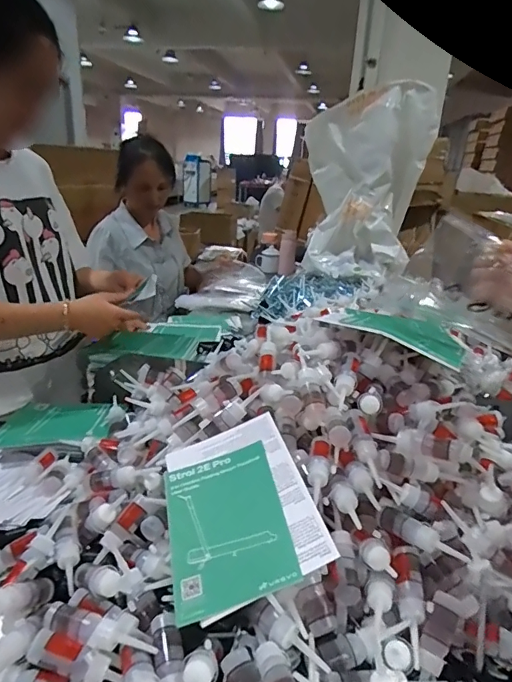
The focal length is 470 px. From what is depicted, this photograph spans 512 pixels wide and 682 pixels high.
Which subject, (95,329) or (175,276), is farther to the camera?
(175,276)

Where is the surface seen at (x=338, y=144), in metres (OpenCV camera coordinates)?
(0.277, -0.661, 1.582)

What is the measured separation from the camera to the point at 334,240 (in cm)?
159.2

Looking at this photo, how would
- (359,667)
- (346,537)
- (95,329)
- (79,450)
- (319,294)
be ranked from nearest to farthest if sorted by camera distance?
1. (359,667)
2. (346,537)
3. (79,450)
4. (95,329)
5. (319,294)

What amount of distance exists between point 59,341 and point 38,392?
119mm

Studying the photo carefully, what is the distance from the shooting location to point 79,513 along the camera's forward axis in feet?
1.945

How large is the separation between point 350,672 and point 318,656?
3.3cm

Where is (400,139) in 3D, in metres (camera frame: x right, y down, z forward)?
(0.463, -0.647, 1.508)

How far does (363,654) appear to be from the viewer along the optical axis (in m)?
0.430

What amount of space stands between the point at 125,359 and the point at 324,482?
471 mm

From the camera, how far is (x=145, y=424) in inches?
27.77

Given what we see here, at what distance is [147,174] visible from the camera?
1.424 meters

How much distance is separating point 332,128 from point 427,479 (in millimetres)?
1348

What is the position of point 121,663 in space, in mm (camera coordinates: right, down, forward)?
(-121, 290, 422)

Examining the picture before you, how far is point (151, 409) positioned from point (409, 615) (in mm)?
455

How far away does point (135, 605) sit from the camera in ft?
1.517

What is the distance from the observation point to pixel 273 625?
1.432 ft

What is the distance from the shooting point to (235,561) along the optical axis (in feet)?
1.526

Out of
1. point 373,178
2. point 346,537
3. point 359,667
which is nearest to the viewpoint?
point 359,667

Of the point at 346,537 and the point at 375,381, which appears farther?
the point at 375,381

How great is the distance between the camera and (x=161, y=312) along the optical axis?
163.9cm

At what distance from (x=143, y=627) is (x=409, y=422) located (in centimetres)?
39.1

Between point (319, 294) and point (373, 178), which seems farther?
point (373, 178)
